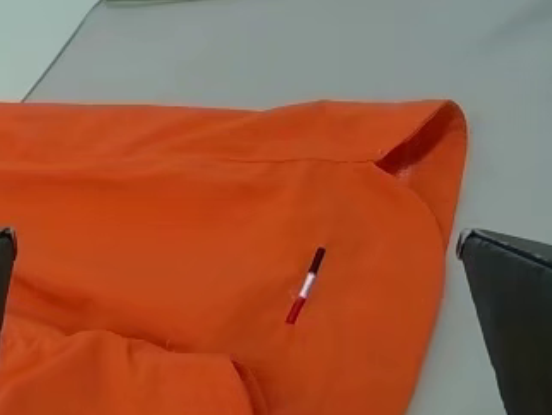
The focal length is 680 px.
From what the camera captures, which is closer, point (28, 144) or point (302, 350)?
point (302, 350)

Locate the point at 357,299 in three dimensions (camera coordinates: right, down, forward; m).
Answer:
(0.030, 0.035, 0.269)

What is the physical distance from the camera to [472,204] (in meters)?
0.304

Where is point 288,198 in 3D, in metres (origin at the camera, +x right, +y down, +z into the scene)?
(0.005, -0.004, 0.307)

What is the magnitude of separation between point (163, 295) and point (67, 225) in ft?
0.247

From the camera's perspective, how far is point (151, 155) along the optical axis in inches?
13.80

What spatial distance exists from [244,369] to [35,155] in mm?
201

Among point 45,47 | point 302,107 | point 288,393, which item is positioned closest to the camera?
point 288,393

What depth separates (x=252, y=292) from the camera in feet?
0.916

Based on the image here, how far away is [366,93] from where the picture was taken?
0.368 metres

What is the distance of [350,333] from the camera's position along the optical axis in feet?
0.850

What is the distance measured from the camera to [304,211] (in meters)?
0.301

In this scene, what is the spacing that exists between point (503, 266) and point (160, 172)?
0.813ft

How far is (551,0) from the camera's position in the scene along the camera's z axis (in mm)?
384

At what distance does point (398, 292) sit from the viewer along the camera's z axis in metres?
0.267

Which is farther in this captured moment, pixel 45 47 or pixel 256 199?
pixel 45 47

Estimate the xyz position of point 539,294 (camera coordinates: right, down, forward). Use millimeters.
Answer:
(32, 11, 90)

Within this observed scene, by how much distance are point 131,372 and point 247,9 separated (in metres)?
0.276

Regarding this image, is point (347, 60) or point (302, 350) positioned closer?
point (302, 350)

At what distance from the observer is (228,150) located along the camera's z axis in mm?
338

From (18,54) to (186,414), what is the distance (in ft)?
1.139

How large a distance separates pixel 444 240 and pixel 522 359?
19.3 centimetres

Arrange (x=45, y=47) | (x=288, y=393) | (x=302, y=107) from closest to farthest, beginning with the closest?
(x=288, y=393) → (x=302, y=107) → (x=45, y=47)
